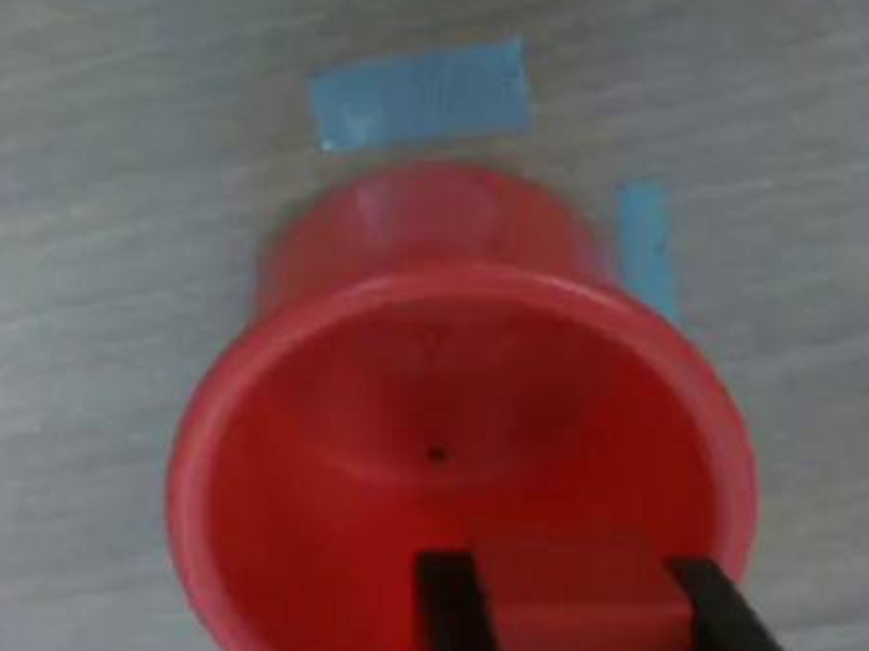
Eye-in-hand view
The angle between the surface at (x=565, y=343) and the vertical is 77 deg.
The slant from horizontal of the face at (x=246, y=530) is 88 deg.
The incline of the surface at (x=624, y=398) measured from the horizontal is 89 deg.
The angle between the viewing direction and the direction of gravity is 28 deg.
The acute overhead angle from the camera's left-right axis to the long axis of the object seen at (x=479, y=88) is 6 deg.
